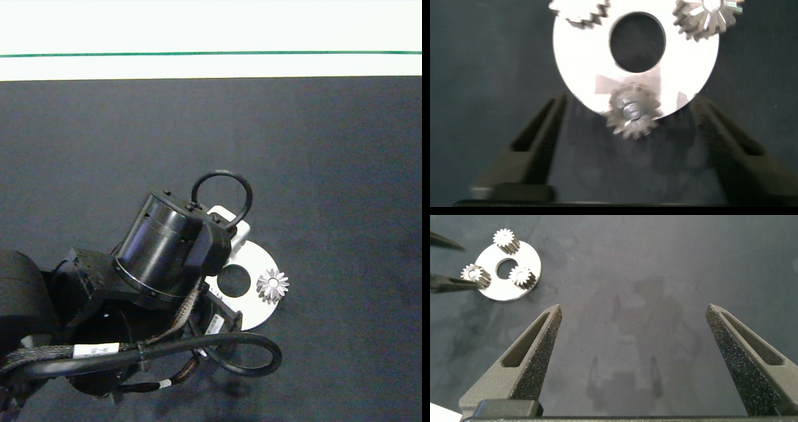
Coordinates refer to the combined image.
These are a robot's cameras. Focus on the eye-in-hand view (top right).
the depth at pixel [675, 27] (centimeters)?
15.2 centimetres
Need to know the nearer one: pixel [509, 184] or the white disc at [579, 63].
pixel [509, 184]
What's the camera's distance to pixel [667, 94] (centimeters)?
16.2 centimetres
how far is pixel [667, 94] from pixel [564, 147] in real life
Measure in centimeters.
10.8 centimetres
Could you work out the distance between the white disc at [579, 63] and pixel [648, 33] (centimeters)?
6.5 centimetres
What is the depth value of pixel [722, 188] (centimeters)?
8.9 centimetres
